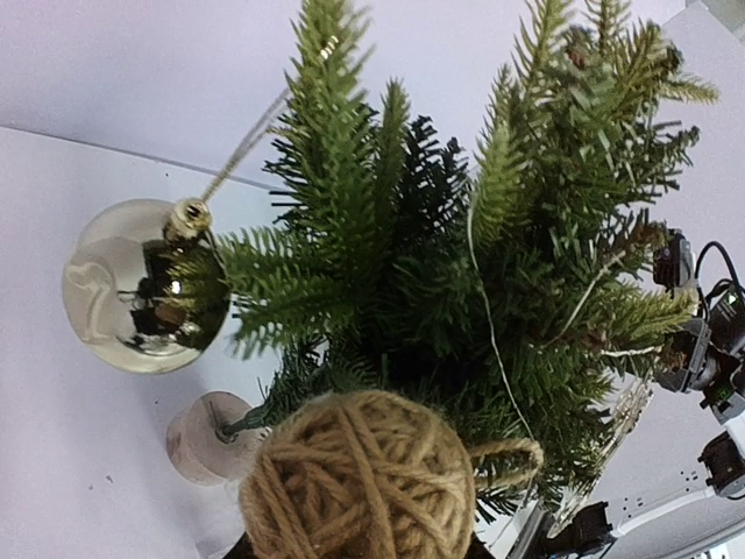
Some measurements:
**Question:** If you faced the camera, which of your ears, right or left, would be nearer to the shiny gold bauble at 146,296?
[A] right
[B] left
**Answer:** A

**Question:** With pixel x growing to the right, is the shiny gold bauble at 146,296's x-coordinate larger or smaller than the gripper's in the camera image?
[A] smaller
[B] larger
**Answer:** A

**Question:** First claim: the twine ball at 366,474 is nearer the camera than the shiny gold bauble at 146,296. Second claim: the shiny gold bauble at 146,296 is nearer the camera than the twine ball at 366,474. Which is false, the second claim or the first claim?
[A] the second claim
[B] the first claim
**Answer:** A

